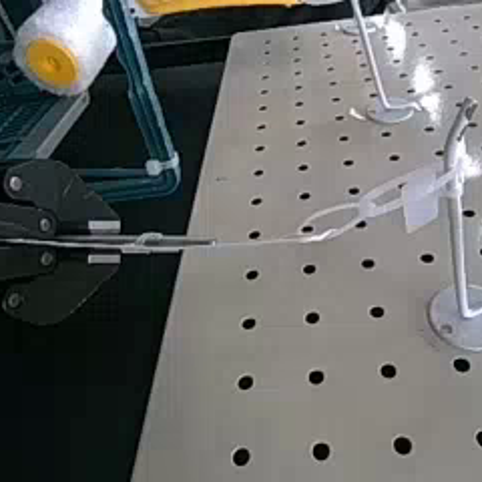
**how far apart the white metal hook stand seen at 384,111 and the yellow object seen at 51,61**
roughly 0.213 m

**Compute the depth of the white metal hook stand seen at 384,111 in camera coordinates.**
roughly 0.315 m

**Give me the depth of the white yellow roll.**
roughly 0.230 m

